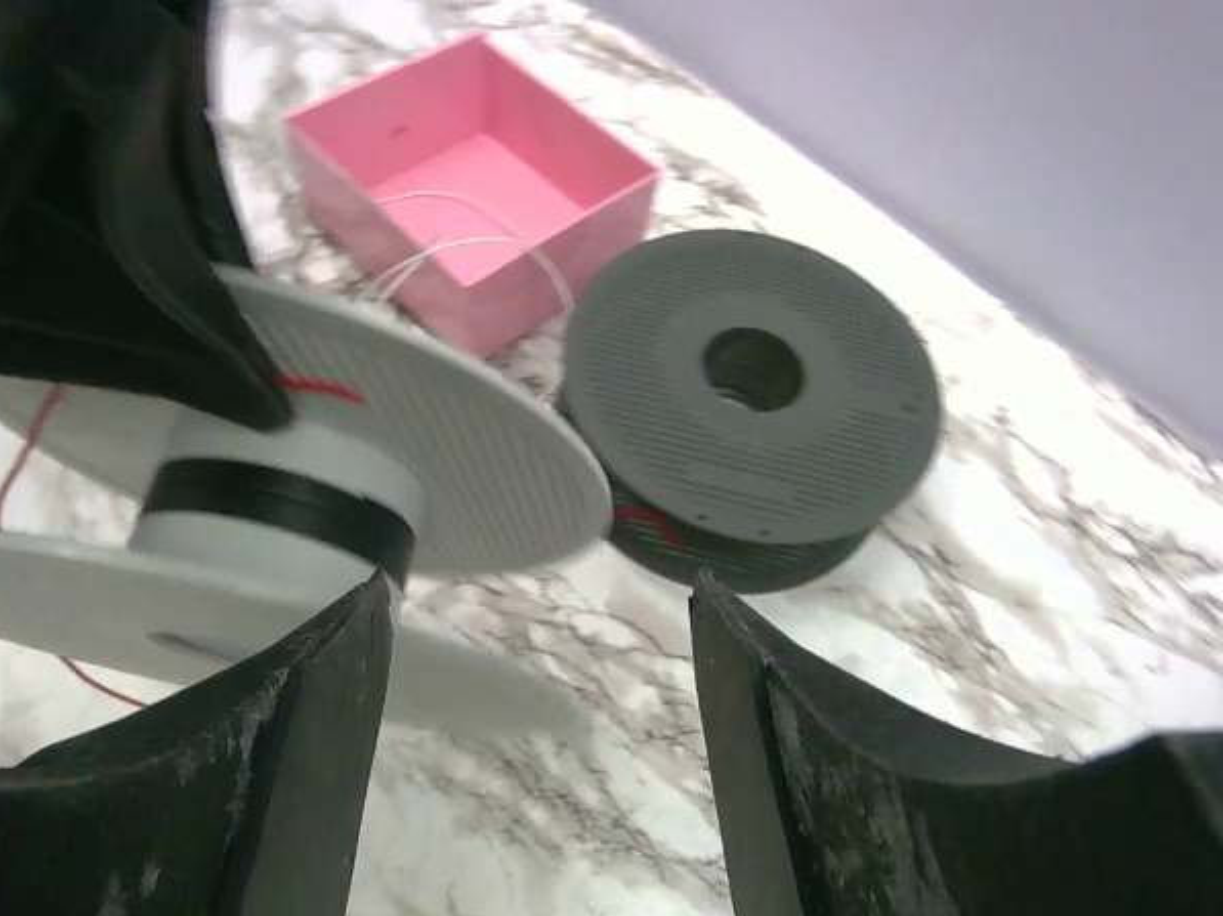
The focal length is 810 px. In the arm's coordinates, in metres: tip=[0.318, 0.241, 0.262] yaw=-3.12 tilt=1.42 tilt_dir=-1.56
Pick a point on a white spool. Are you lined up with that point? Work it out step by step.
White spool: pixel (386, 439)
Where the gripper would land if lowered vertically: (500, 826)
Error right in the picture ~ -0.041 m
Error up in the picture ~ 0.068 m
Picture right, in the arm's axes = (cos(yaw), sin(yaw)) = (cos(-3.12), sin(-3.12)) = (-1.000, -0.022)
Picture up, in the arm's axes = (-sin(yaw), cos(yaw)) = (0.022, -1.000)
Move = error right * picture right + error up * picture up = -0.041 * (-1.000, -0.022) + 0.068 * (0.022, -1.000) = (0.042, -0.067) m
New position = tip + move = (0.318, 0.241) + (0.042, -0.067) = (0.360, 0.174) m
Distance to move = sqrt(0.042**2 + (-0.067)**2) = 0.079 m
Lined up (within 0.02 m)? 0.079 >= 0.02, so no
